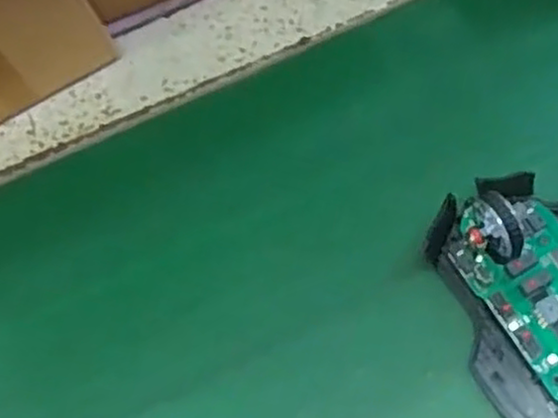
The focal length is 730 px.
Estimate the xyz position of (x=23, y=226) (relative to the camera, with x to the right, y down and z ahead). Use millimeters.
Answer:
(-111, 9, 343)

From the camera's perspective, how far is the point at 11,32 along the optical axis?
13.43 inches

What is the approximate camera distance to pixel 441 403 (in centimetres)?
28.0

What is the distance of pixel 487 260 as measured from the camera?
286 mm

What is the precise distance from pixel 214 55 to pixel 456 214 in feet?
0.47

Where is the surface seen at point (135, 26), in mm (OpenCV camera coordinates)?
(-69, -90, 384)

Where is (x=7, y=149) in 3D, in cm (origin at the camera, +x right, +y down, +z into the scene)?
(-12.3, -2.7, 36.1)

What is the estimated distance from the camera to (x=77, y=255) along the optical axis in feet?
1.09

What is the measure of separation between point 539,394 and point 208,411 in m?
0.13

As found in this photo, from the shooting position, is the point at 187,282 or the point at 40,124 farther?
the point at 40,124

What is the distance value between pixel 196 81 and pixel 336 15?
0.08 metres

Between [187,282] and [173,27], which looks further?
[173,27]

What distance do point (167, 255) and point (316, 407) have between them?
9.4 cm

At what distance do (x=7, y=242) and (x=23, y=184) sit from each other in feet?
0.09

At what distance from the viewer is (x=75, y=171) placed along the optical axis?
0.35 m

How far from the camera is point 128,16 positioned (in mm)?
383

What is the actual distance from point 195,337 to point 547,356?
14.5cm

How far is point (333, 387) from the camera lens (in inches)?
11.54

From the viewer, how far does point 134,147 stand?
0.35m

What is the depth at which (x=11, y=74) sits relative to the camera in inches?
13.92
